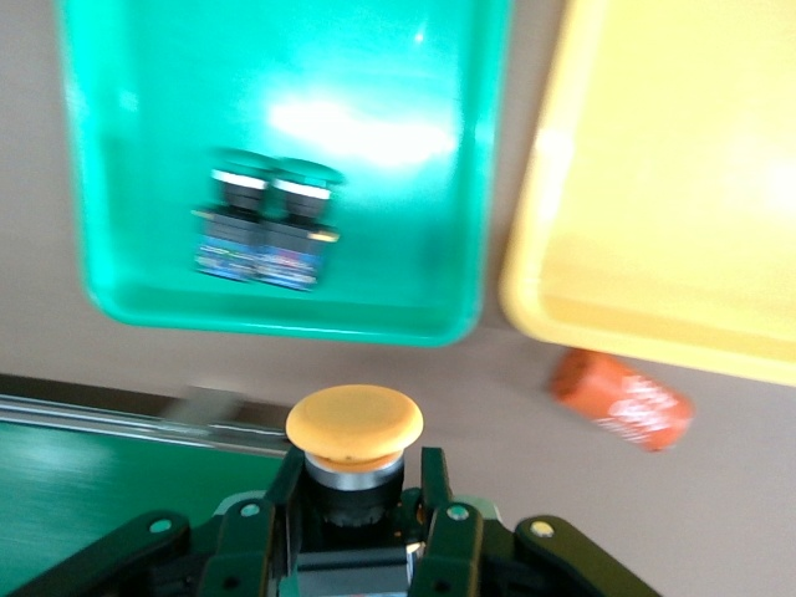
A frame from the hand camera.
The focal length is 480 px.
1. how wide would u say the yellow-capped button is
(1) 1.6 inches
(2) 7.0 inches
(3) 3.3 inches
(1) 1.6 inches
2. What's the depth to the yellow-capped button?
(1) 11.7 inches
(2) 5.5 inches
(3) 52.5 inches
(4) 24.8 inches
(2) 5.5 inches
